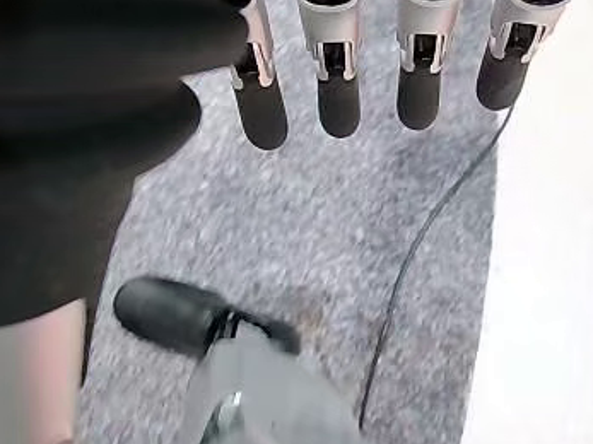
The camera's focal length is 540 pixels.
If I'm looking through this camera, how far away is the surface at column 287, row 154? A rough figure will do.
About 66 cm.
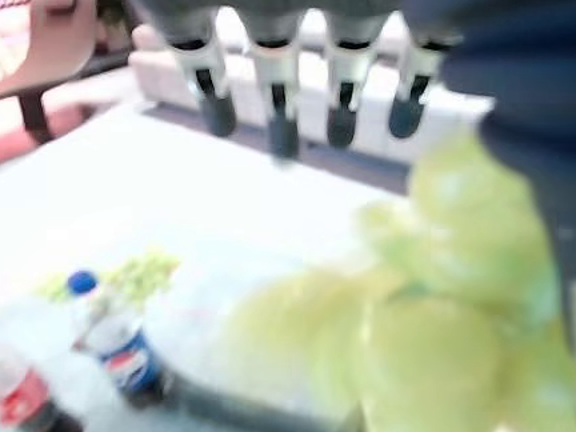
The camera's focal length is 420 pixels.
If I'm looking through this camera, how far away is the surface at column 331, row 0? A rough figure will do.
About 9 cm.
